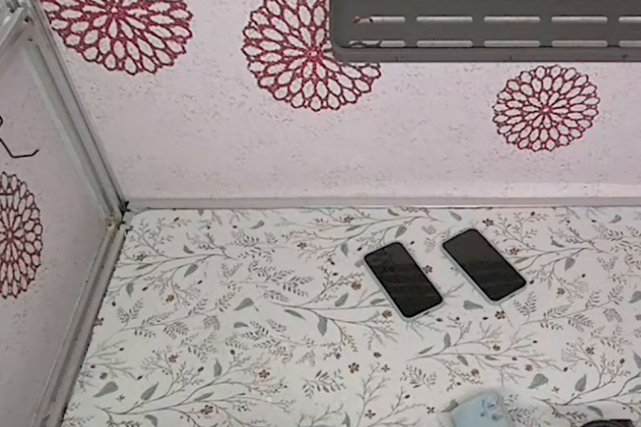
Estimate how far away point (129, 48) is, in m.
1.040
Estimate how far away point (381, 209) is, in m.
1.234
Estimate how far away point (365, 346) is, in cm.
105.6
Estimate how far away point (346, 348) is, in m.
1.055
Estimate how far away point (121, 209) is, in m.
1.252
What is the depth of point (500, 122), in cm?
116.9
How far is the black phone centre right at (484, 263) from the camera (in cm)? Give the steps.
Actual size ≈ 14.3 cm
Edge pixels: (454, 233), (513, 293)
Size in the image = √((513 - 454)² + (293 - 233)²) = 84 px
Focal length ≈ 720 px
Distance from the camera = focal length · actual size / size in the image = 720 · 14.3 / 84 = 122.6 cm
